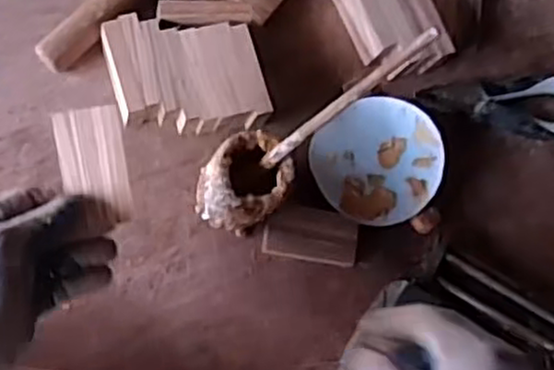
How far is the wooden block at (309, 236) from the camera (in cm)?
64.5
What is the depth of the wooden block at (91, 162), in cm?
49.0
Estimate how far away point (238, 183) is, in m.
0.574
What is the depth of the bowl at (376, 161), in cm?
64.9
